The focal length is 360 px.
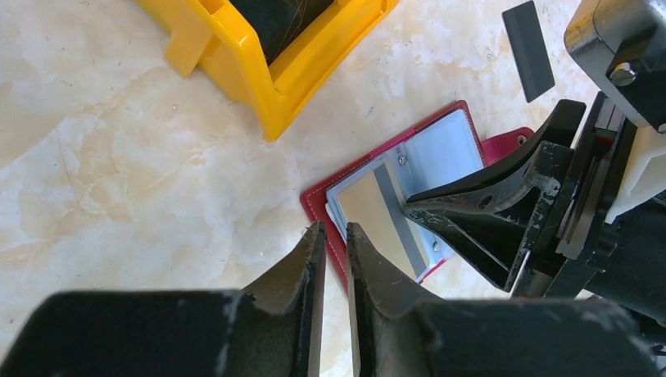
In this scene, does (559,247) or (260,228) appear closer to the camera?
(559,247)

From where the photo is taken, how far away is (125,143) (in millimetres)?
168

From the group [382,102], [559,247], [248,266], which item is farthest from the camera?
[382,102]

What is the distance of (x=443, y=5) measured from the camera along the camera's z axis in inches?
10.72

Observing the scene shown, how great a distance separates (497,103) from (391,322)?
31.0 cm

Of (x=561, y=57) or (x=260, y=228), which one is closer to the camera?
(x=260, y=228)

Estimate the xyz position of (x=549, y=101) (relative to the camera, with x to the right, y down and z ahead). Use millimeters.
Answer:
(214, -86, 344)

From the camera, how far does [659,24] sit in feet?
0.277

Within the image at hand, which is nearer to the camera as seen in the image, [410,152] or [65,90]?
[65,90]

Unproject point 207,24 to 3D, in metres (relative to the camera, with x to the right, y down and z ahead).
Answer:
(-0.043, -0.056, 0.120)

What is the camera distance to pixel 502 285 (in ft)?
0.662

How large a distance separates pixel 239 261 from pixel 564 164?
0.528 feet

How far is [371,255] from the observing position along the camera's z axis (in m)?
0.106

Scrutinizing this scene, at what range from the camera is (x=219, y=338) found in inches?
1.21

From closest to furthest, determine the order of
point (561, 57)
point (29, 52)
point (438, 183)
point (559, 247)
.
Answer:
point (559, 247), point (29, 52), point (438, 183), point (561, 57)

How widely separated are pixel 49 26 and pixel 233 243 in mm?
129

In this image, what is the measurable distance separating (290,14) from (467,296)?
246mm

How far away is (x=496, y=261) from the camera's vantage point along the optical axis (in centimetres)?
19.9

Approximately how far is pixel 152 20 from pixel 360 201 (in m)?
0.152

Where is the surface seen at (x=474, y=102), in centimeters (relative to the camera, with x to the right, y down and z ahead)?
(11.7, -7.1, 29.0)

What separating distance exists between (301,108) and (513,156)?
0.109m

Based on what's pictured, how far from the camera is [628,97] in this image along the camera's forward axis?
0.099 meters

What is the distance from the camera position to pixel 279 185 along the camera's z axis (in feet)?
0.679
